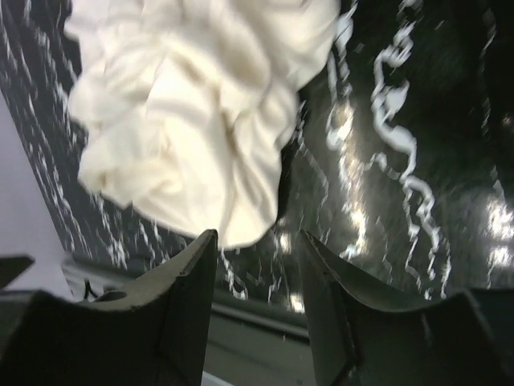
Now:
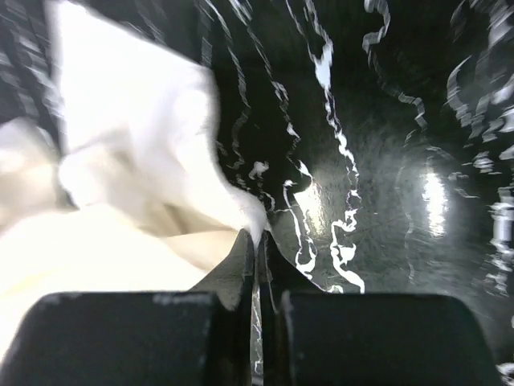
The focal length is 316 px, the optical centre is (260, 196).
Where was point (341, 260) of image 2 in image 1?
[386, 114]
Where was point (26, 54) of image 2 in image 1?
out of view
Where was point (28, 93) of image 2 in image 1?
out of view
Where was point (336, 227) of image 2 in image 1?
[383, 62]
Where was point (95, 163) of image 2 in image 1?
[114, 14]
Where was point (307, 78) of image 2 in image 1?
out of view
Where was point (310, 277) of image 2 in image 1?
[344, 146]
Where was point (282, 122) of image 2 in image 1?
out of view
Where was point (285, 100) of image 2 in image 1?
out of view
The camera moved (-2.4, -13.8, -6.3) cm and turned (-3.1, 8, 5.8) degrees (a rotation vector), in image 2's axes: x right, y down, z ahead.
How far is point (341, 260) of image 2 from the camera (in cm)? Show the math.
Match in image 1: (386, 114)
Lens distortion: small
Without the rotation = (386, 114) rotated by (3.1, -8, -5.8) degrees = (330, 90)
Parallax in y = 90 − 260 = -170 px
Pixels from centre = 90 − 196 = -106 px
Depth = (focal length × move down − pixels from centre × move ahead) / parallax = (316 × (-13.8) − (-106) × (-6.3)) / (-170) = (-4360.8 − 667.8) / (-170) = -5028.6 / (-170) = 29.6 cm
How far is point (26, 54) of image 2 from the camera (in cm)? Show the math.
Match in image 1: out of view, so can't triangulate
Depth by eye ≈ 35.7 cm
